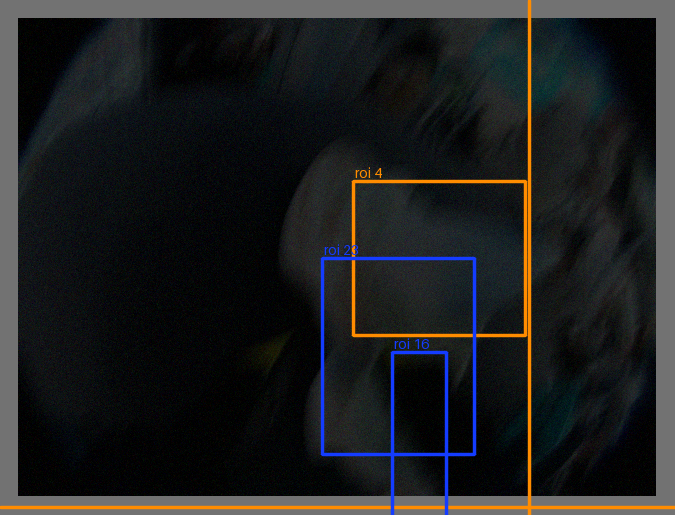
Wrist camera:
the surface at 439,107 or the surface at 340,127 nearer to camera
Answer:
The surface at 340,127.
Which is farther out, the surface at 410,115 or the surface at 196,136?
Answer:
The surface at 410,115.
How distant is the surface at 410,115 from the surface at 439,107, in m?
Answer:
0.317m.
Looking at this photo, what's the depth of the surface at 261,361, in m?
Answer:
0.086m.
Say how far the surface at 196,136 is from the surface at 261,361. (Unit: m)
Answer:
0.277m.
